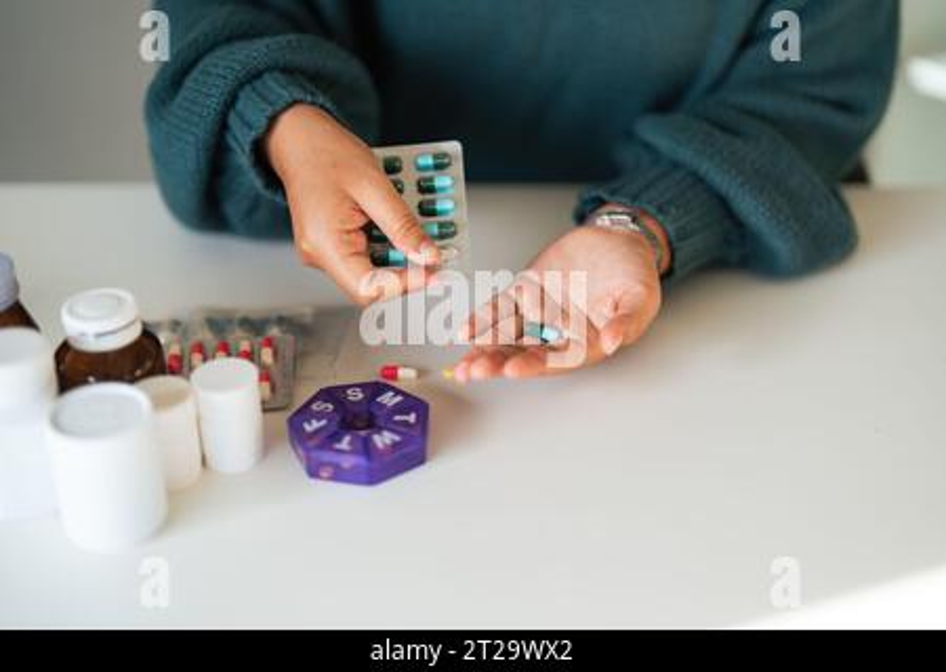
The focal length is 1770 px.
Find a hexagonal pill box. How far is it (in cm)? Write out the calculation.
Pixel: (360, 433)
Opposite edges: (291, 437), (427, 425)
Size in the image = sqrt((427 - 291)**2 + (437 - 425)**2) = 137 px
Physical size ~ 8.2 cm
Depth = focal length * physical size / size in the image = 1770 * 8.2 / 137 = 105.9 cm
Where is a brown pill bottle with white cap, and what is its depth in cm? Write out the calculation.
Pixel: (106, 341)
Opposite edges: (64, 328), (162, 360)
Size in the image = sqrt((162 - 64)**2 + (360 - 328)**2) = 103 px
Physical size ~ 5.9 cm
Depth = focal length * physical size / size in the image = 1770 * 5.9 / 103 = 101.4 cm
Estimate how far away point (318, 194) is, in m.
1.142
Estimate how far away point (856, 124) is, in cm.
134.2
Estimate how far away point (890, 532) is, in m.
1.024
